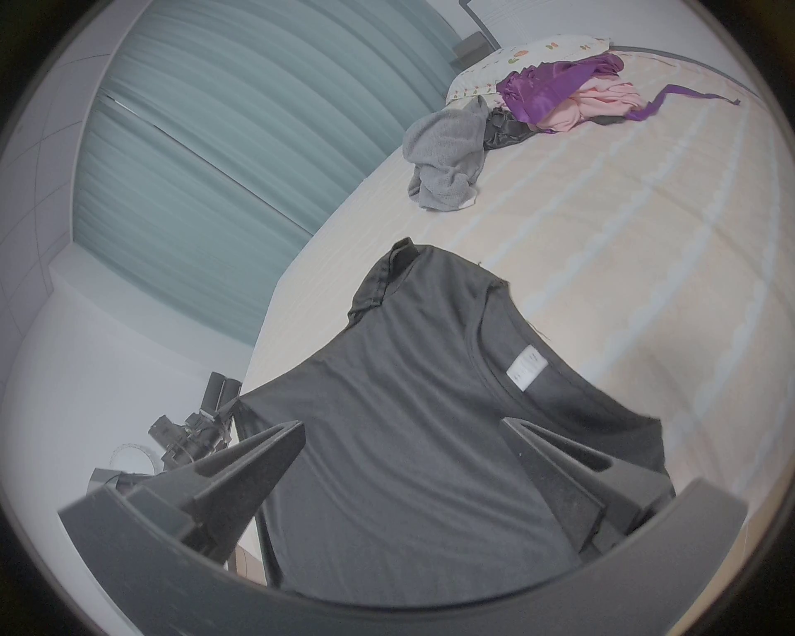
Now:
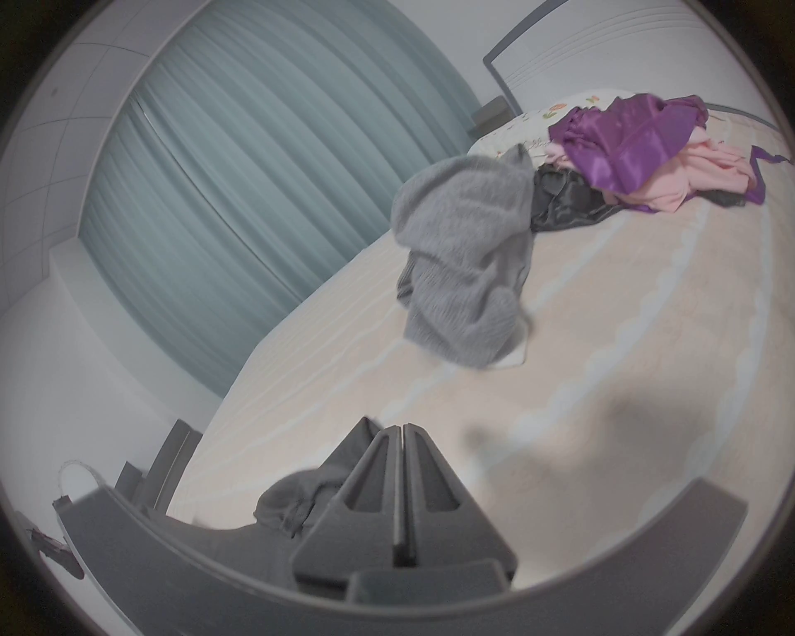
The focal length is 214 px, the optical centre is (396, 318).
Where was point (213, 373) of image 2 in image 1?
[237, 322]
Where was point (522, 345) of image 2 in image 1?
[473, 197]
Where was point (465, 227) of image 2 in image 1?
[443, 150]
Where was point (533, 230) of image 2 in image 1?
[485, 149]
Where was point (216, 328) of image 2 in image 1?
[235, 279]
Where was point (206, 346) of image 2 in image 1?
[227, 299]
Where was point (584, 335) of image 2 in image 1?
[498, 188]
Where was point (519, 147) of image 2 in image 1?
[479, 97]
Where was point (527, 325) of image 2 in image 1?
[476, 191]
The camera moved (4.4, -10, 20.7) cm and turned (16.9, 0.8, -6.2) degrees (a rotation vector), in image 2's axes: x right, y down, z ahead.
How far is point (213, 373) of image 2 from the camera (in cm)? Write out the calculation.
Match in image 1: (237, 322)
Lens distortion: too large to triangulate
Depth by eye ≈ 168.9 cm
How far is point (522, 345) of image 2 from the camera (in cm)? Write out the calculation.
Match in image 1: (473, 197)
Lens distortion: too large to triangulate
Depth by eye ≈ 13.3 cm
